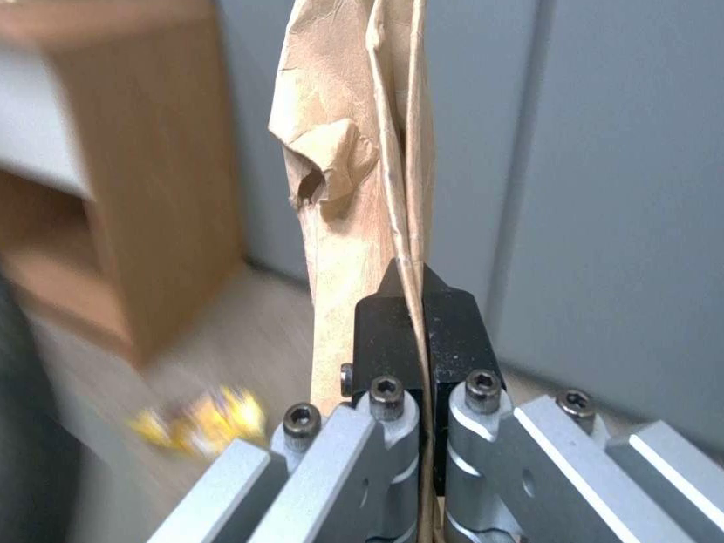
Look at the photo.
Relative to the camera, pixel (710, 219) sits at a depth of 52.4 centimeters.
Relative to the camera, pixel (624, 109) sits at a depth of 52.5 centimeters.
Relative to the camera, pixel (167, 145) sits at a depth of 70.9 centimeters.
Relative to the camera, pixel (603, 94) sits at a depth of 53.0 centimeters.
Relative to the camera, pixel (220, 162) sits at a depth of 83.4 centimeters.
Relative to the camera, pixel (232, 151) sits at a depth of 86.2 centimeters.
